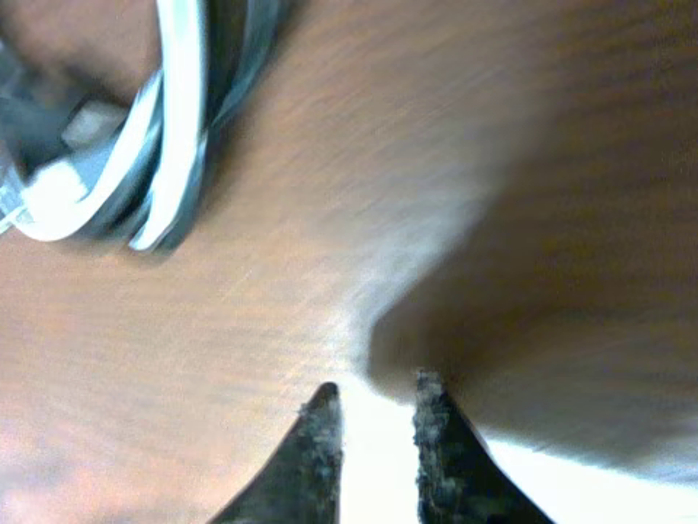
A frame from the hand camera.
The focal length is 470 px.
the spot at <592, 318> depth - 77 millimetres.
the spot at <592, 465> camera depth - 84 millimetres.
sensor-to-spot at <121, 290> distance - 140 millimetres.
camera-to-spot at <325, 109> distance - 92 millimetres.
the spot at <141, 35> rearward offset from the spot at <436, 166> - 27 millimetres.
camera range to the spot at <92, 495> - 185 millimetres.
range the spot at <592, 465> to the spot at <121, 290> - 128 millimetres.
